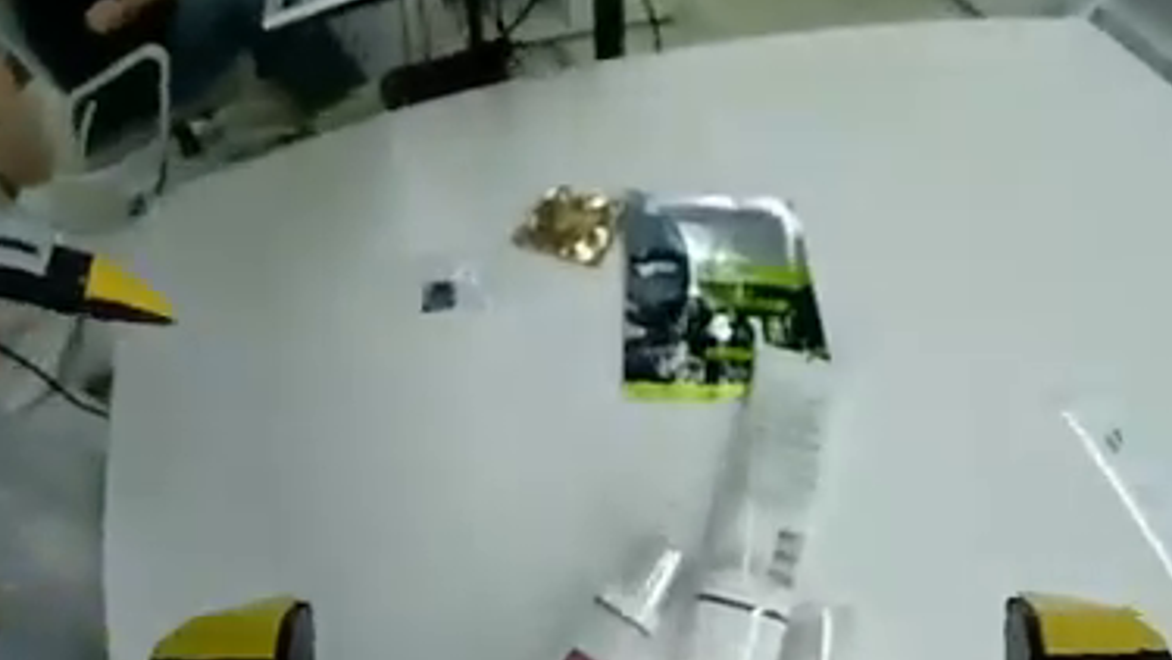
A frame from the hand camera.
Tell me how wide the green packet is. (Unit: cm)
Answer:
11.4 centimetres.
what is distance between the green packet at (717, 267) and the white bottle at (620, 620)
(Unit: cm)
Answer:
22.7 centimetres.
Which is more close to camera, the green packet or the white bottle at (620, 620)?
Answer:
The white bottle.
